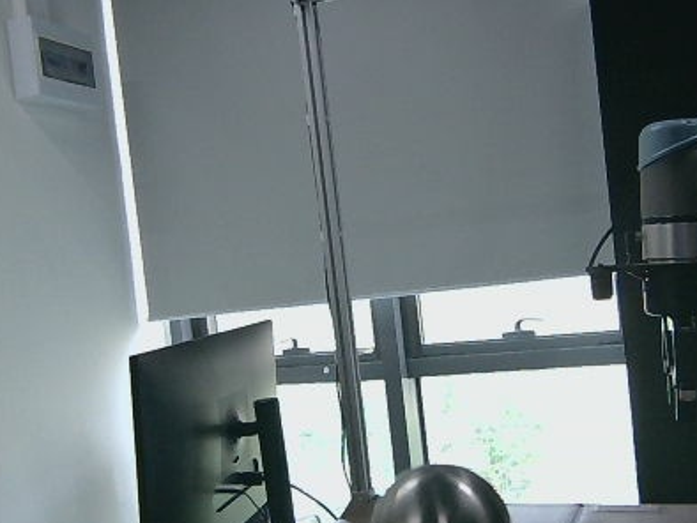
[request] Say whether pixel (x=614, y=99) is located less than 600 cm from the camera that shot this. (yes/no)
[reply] yes
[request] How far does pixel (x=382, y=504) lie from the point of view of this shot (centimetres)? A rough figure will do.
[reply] 15
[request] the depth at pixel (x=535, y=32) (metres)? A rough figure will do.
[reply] 2.53
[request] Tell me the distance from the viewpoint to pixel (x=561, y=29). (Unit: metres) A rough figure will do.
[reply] 2.51
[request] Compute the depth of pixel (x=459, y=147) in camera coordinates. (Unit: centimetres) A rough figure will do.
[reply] 263
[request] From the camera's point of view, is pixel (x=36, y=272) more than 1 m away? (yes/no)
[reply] yes
